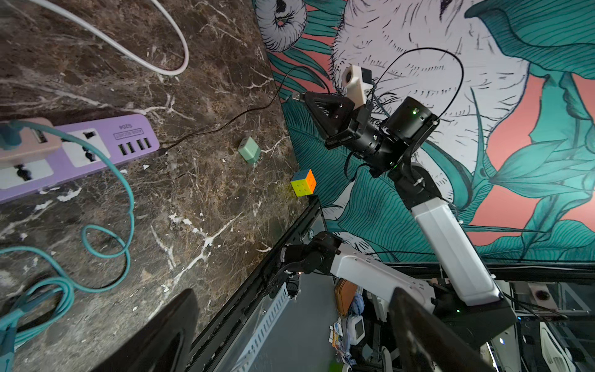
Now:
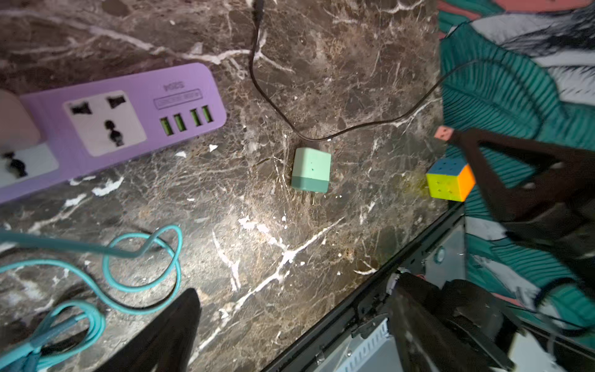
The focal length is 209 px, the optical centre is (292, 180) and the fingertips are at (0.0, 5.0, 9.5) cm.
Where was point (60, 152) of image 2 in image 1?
[54, 164]
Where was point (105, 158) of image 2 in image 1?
[83, 168]
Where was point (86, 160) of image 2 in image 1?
[71, 170]
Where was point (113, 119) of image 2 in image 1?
[88, 145]
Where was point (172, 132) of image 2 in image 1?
[125, 153]
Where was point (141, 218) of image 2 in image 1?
[96, 217]
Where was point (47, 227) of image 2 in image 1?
[20, 226]
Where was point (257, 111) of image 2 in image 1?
[174, 143]
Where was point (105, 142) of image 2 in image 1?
[83, 159]
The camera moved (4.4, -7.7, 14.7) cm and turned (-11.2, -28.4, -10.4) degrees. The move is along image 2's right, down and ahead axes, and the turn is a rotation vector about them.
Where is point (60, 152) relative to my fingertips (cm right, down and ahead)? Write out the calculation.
Same point in image 1: (54, 164)
Lens distortion: small
With the camera's turn undone = (54, 164) rotated by (11.2, 28.4, 10.4) degrees = (217, 109)
Disparity in x = 217 - 60 = 157 px
Pixels from centre = 217 - 292 = -75 px
Depth = (focal length * move right - pixels from centre * move ahead) / disparity = (209 * 4.4 - (-75) * 14.7) / 157 = (919.6 - (-1102.5)) / 157 = 2022.1 / 157 = 12.9 cm
Right of the camera = (x - centre x) * depth / focal length = (60 - 292) * 12.9 / 209 = -14.3 cm
Down from the camera = (y - centre y) * depth / focal length = (152 - 180) * 12.9 / 209 = -1.7 cm
Offset = (right, down, depth) - fingertips = (-14.3, -1.7, 12.9) - (0.0, 5.0, 9.5) = (-14.3, -6.7, 3.4) cm
Would closing now pinch that exact spot? no
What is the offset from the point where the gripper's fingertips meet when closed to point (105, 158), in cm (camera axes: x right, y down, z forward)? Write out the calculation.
Same point in image 1: (83, 168)
Lens distortion: small
With the camera's turn undone = (83, 168) rotated by (11.2, 28.4, 10.4) degrees = (233, 113)
Disparity in x = 233 - 105 = 128 px
Pixels from centre = 233 - 292 = -59 px
Depth = (focal length * move right - pixels from centre * move ahead) / disparity = (209 * 4.4 - (-59) * 14.7) / 128 = (919.6 - (-867.3)) / 128 = 1786.9 / 128 = 14.0 cm
Right of the camera = (x - centre x) * depth / focal length = (105 - 292) * 14.0 / 209 = -12.5 cm
Down from the camera = (y - centre y) * depth / focal length = (158 - 180) * 14.0 / 209 = -1.5 cm
Offset = (right, down, depth) - fingertips = (-12.5, -1.5, 14.0) - (0.0, 5.0, 9.5) = (-12.5, -6.5, 4.5) cm
Would closing now pinch that exact spot? no
